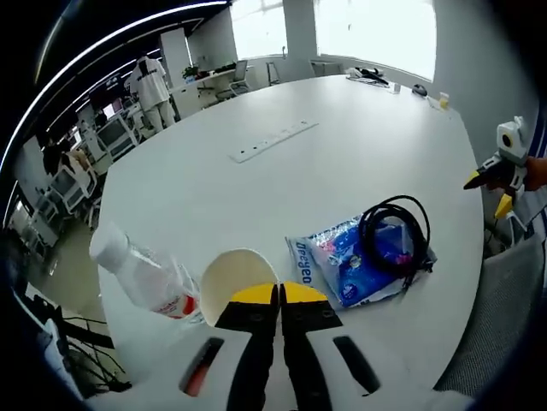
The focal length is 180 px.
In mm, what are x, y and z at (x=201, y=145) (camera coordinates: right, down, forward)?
(-240, -181, 500)

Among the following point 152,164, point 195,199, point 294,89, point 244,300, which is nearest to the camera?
point 244,300

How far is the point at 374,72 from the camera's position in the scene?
113.8cm

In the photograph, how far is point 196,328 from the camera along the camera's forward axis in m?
0.181

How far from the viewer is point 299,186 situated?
338mm

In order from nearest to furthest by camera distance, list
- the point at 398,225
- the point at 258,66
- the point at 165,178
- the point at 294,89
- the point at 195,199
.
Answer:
1. the point at 398,225
2. the point at 195,199
3. the point at 165,178
4. the point at 294,89
5. the point at 258,66

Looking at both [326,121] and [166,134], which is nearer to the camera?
[326,121]

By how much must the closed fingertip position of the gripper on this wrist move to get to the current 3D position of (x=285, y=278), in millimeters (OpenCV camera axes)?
(10, 49, 101)

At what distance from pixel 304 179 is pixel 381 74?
64.98 inches

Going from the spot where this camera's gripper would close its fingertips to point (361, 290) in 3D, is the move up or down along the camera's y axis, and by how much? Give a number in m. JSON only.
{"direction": "down", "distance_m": 0.054}

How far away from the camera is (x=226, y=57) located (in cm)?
347.8

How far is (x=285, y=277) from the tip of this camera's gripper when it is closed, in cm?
11.2

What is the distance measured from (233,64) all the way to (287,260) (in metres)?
3.684

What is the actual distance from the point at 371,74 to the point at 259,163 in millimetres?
1572

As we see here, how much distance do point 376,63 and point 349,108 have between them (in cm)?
199.0

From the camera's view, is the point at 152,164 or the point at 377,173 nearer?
the point at 377,173

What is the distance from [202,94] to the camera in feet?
12.456

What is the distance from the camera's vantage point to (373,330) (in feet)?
0.531

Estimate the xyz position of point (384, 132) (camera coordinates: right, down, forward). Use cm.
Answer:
(33.5, -22.8, 47.2)

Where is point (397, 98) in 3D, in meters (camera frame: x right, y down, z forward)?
(0.728, -0.642, 0.786)

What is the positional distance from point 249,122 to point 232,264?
0.552 meters

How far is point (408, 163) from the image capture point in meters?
0.362

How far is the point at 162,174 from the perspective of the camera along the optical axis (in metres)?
0.424

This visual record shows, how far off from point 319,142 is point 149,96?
8.121 ft

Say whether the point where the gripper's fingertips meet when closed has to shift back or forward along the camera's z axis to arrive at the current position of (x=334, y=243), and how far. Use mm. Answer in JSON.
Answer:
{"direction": "forward", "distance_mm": 106}

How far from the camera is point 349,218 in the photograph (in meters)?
0.278

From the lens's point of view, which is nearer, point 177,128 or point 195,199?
point 195,199
